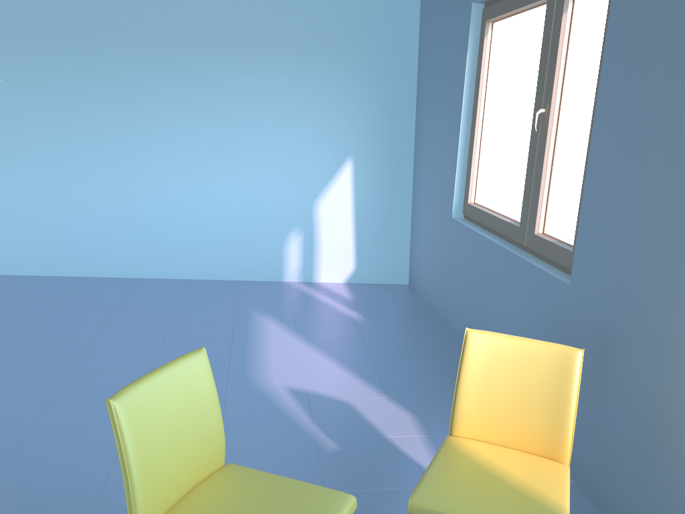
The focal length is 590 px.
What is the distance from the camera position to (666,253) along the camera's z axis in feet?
5.84

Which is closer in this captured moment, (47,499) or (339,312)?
(47,499)

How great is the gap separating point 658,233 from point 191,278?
355 cm

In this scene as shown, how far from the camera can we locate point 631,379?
194cm

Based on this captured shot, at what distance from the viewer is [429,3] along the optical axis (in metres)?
4.32

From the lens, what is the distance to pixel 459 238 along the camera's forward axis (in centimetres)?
361

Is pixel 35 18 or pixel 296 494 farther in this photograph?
pixel 35 18

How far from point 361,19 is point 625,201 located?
310 centimetres

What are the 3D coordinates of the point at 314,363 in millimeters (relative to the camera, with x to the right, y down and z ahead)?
(-150, 575, 3216)

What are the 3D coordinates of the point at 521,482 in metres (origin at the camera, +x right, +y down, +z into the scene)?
(0.49, 0.61, 1.61)

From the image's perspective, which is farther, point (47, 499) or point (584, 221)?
point (584, 221)

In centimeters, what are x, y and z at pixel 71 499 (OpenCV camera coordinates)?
(-93, 83, 202)

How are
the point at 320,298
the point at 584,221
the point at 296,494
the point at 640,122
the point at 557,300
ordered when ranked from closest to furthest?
the point at 296,494, the point at 640,122, the point at 584,221, the point at 557,300, the point at 320,298

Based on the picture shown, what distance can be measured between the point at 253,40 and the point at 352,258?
1.81m

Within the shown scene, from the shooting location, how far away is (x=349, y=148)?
4.60 meters

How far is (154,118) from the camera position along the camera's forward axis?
14.3 feet

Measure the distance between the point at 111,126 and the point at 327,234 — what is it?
70.2 inches

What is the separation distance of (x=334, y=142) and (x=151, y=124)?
137cm

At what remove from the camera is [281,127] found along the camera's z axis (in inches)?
178

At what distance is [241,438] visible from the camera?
2.45 meters

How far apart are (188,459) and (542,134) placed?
2048 mm

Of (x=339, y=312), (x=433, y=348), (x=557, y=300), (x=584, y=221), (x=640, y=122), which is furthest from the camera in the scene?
(x=339, y=312)

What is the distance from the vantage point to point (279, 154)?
4.53 meters
